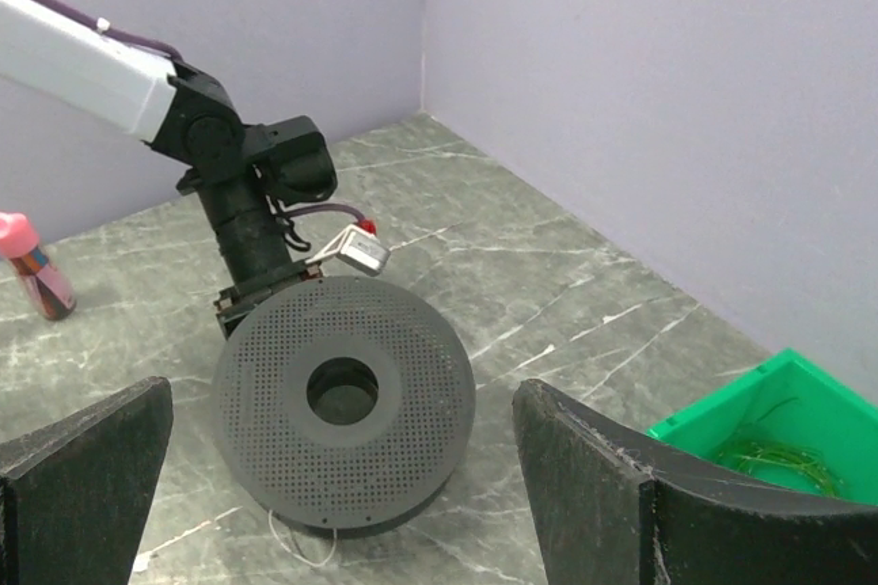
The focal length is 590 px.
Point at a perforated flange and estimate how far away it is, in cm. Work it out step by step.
Location: (344, 344)
Edge pixels: (216, 403), (474, 403)
Apparent span = 474 − 216 = 258 px
Physical span ≈ 18.6 cm
Distance = focal length × physical span ÷ apparent span = 590 × 18.6 ÷ 258 = 42.5 cm
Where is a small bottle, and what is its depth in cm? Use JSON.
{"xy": [8, 228], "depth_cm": 60.1}
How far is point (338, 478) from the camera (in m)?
0.402
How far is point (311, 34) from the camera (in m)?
0.820
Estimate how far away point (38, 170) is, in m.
0.759
